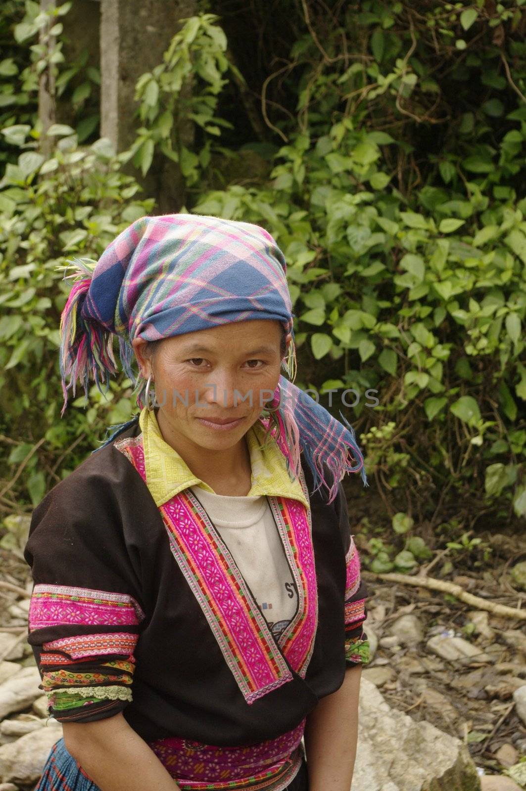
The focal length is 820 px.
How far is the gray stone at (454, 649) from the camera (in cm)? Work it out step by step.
Endpoints: (432, 637), (484, 663)
Actual size ≈ 21.5 cm
Size in the image = √((484 − 432)² + (663 − 637)²) = 58 px
Distance from the camera = focal length × actual size ÷ size in the image = 820 × 21.5 ÷ 58 = 304.0 cm
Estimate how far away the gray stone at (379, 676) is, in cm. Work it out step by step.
Endpoints: (363, 676), (395, 676)
Actual size ≈ 11.7 cm
Size in the image = 395 − 363 = 32 px
Distance from the camera = focal length × actual size ÷ size in the image = 820 × 11.7 ÷ 32 = 299.8 cm
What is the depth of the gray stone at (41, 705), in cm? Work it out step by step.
Endpoints: (42, 695), (43, 718)
Actual size ≈ 7.4 cm
Size in the image = √((43 − 42)² + (718 − 695)²) = 23 px
Distance from the camera = focal length × actual size ÷ size in the image = 820 × 7.4 ÷ 23 = 263.8 cm
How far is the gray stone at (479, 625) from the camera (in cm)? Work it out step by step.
Endpoints: (476, 610), (485, 639)
Actual size ≈ 11.5 cm
Size in the image = √((485 − 476)² + (639 − 610)²) = 30 px
Distance from the camera = focal length × actual size ÷ size in the image = 820 × 11.5 ÷ 30 = 314.3 cm
